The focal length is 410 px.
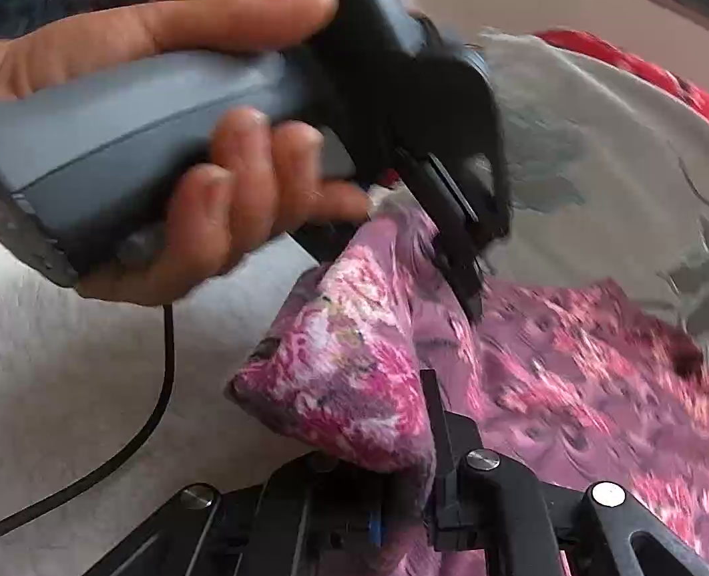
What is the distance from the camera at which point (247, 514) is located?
0.233 ft

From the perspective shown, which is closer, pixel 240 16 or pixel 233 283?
pixel 240 16

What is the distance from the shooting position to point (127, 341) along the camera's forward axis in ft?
0.65

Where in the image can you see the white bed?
(21, 384)

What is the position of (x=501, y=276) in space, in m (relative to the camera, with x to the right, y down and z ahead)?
(0.111, -0.008, 0.295)

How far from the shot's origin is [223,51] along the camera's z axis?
9.9 centimetres

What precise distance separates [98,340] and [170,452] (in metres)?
0.08

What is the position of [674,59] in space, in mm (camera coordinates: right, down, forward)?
(482, -351, 410)

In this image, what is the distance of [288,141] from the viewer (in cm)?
10.7

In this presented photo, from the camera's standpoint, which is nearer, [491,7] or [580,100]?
[580,100]

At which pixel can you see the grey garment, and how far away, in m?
[689,190], 0.235 m

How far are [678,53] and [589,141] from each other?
408 millimetres

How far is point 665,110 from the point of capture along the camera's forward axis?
0.814 feet

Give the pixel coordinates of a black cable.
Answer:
(124, 453)

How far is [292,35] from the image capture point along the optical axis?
0.335 feet

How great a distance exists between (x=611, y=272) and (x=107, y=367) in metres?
0.33

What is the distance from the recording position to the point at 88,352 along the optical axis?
18.5cm

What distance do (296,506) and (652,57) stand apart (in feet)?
2.32

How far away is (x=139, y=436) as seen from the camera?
159mm

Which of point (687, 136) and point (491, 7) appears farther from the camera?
point (491, 7)
